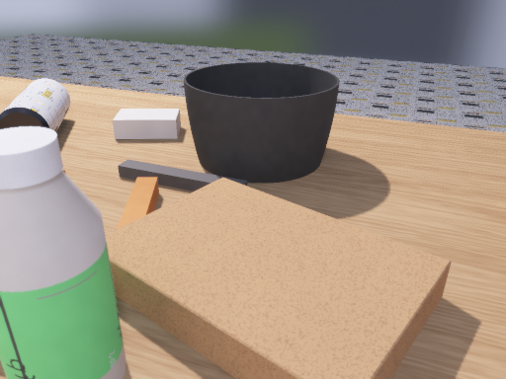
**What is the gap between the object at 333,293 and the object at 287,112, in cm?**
4.3 centimeters.

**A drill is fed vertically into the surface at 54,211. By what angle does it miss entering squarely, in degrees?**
62°.

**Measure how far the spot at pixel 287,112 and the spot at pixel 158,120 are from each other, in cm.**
18.7 centimeters.

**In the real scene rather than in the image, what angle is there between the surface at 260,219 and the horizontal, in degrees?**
0°.

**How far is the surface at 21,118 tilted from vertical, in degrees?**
0°.

